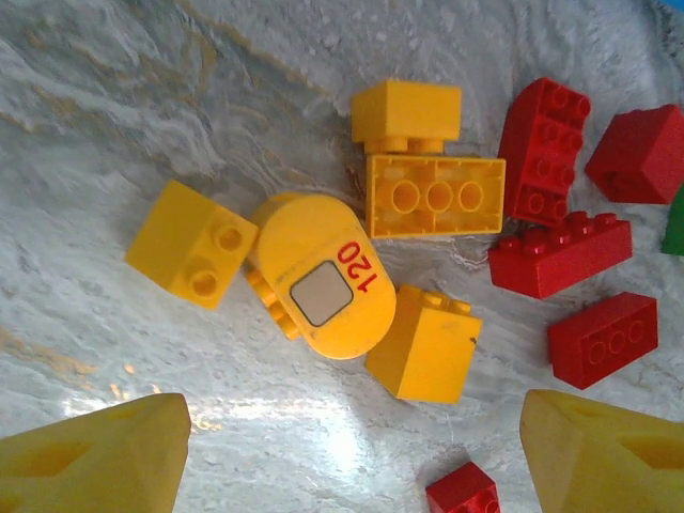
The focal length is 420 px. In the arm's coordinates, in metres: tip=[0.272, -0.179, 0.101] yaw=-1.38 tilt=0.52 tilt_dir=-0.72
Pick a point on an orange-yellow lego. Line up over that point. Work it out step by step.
Orange-yellow lego: pixel (421, 358)
Going straight down, the gripper lands at: (280, 334)
Offset right in the picture ≈ 0.056 m
Offset up in the picture ≈ -0.016 m
Picture right, in the arm's axes = (cos(yaw), sin(yaw)) = (cos(-1.38), sin(-1.38)) = (0.190, -0.982)
Picture up, in the arm's axes = (-sin(yaw), cos(yaw)) = (0.982, 0.190)
Move = offset right * picture right + offset up * picture up = 0.056 * (0.190, -0.982) + (-0.016) * (0.982, 0.190) = (-0.005, -0.058) m
Target = tip + move = (0.272, -0.179) + (-0.005, -0.058) = (0.267, -0.237) m
Distance to move = sqrt((-0.005)^2 + (-0.058)^2) = 0.058 m
Already lined up (within 0.02 m)? 0.058 >= 0.02, so no
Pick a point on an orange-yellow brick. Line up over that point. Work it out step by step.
Orange-yellow brick: pixel (190, 246)
Going straight down, the gripper lands at: (280, 334)
Offset right in the picture ≈ -0.028 m
Offset up in the picture ≈ 0.033 m
Picture right, in the arm's axes = (cos(yaw), sin(yaw)) = (cos(-1.38), sin(-1.38)) = (0.190, -0.982)
Picture up, in the arm's axes = (-sin(yaw), cos(yaw)) = (0.982, 0.190)
Move = offset right * picture right + offset up * picture up = -0.028 * (0.190, -0.982) + 0.033 * (0.982, 0.190) = (0.027, 0.034) m
Target = tip + move = (0.272, -0.179) + (0.027, 0.034) = (0.299, -0.145) m
Distance to move = sqrt(0.027^2 + 0.034^2) = 0.043 m
Already lined up (within 0.02 m)? 0.043 >= 0.02, so no
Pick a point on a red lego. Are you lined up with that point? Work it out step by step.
Red lego: pixel (602, 339)
Going straight down, the gripper lands at: (280, 334)
Offset right in the picture ≈ 0.180 m
Offset up in the picture ≈ -0.030 m
Picture right, in the arm's axes = (cos(yaw), sin(yaw)) = (cos(-1.38), sin(-1.38)) = (0.190, -0.982)
Picture up, in the arm's axes = (-sin(yaw), cos(yaw)) = (0.982, 0.190)
Move = offset right * picture right + offset up * picture up = 0.180 * (0.190, -0.982) + (-0.030) * (0.982, 0.190) = (0.005, -0.182) m
Target = tip + move = (0.272, -0.179) + (0.005, -0.182) = (0.277, -0.361) m
Distance to move = sqrt(0.005^2 + (-0.182)^2) = 0.182 m
Lined up (within 0.02 m)? 0.182 >= 0.02, so no
